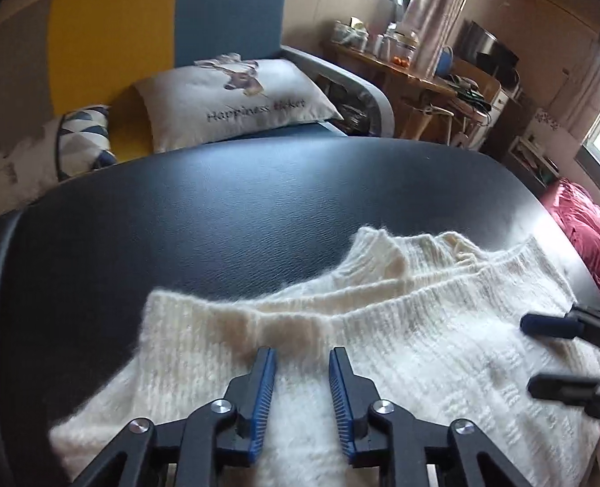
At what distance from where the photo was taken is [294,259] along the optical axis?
0.611ft

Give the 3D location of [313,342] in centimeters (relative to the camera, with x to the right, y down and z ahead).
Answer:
(0.6, 4.6, 12.2)

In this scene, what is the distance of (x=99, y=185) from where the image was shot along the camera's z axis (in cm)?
20.0

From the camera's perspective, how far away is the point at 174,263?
0.166 meters

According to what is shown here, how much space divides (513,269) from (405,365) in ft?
0.558

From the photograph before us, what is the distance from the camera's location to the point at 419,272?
0.174 m

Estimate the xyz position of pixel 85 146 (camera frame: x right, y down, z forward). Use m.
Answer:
(-0.443, -0.223, 0.415)

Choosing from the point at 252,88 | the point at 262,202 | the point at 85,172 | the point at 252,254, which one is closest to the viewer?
the point at 252,254

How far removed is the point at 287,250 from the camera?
191 mm

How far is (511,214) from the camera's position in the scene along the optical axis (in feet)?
1.121

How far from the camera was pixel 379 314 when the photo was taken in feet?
0.466

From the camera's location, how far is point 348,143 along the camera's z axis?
1.044ft

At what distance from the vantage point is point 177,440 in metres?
0.057

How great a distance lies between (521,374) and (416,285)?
0.320 ft

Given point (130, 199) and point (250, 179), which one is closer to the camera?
point (130, 199)

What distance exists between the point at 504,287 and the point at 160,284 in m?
0.259

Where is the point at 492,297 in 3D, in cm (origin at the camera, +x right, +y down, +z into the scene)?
(14.8, 3.6, 16.9)

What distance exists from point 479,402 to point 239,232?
190 mm

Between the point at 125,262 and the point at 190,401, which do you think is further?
the point at 125,262

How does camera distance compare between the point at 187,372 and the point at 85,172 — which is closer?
the point at 187,372

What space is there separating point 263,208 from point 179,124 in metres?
0.480

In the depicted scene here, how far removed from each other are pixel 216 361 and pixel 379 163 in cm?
27.6

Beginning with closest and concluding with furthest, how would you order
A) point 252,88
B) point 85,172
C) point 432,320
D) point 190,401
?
point 190,401
point 432,320
point 85,172
point 252,88
